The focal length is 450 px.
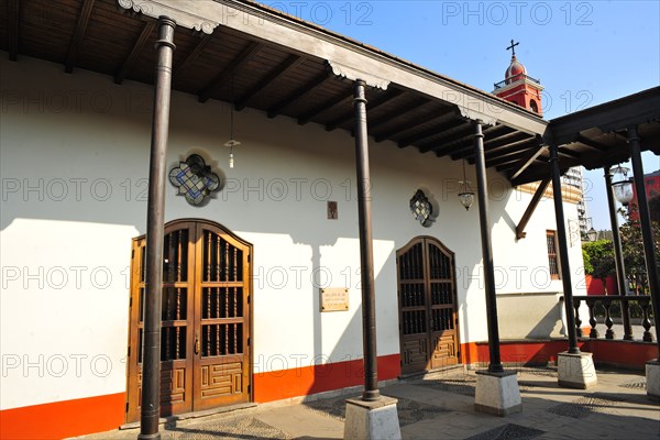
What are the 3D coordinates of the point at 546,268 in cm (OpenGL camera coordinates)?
(563, -127, -1170)

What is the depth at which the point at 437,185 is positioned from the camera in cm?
975

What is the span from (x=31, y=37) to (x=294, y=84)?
3.25 m

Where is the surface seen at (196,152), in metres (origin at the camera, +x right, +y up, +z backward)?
(-1.99, 1.01, -6.69)

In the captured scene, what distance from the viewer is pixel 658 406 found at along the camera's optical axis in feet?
20.0

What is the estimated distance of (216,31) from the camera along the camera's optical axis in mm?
5102

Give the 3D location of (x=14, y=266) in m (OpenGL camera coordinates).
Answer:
(-3.60, -0.53, -5.13)

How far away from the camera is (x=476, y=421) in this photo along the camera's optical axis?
585 centimetres

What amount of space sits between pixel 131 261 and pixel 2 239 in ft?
4.59

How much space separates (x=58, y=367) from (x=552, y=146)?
8491 millimetres

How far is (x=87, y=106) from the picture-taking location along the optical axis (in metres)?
5.84

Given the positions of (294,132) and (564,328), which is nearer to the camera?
(294,132)

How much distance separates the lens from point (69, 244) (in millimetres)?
5500

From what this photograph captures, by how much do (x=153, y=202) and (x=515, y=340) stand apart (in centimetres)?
829

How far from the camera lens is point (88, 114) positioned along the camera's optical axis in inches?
229

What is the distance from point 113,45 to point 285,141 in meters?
2.96

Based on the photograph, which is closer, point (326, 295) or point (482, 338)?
point (326, 295)

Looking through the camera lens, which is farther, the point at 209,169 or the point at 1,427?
the point at 209,169

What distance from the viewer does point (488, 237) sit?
6.66 metres

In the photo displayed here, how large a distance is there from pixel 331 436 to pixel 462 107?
5.09 metres

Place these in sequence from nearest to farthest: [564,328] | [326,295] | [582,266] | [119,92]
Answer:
[119,92] → [326,295] → [564,328] → [582,266]

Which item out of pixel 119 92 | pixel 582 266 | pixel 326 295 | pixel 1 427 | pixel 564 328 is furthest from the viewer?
pixel 582 266

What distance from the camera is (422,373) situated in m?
8.57
